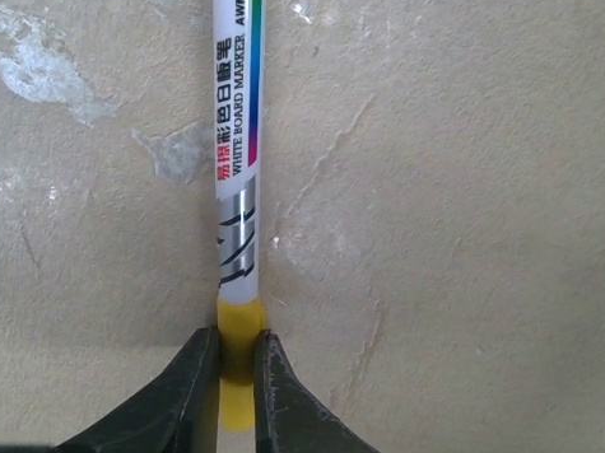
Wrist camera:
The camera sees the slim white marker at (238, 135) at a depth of 0.123 m.
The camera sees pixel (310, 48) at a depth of 0.125 m.
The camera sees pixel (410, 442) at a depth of 0.180 m.
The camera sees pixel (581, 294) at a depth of 0.168 m.
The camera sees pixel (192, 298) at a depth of 0.144 m.
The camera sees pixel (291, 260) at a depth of 0.146 m.
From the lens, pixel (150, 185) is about 0.131 m away.
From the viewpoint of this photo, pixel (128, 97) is 0.122 m away.
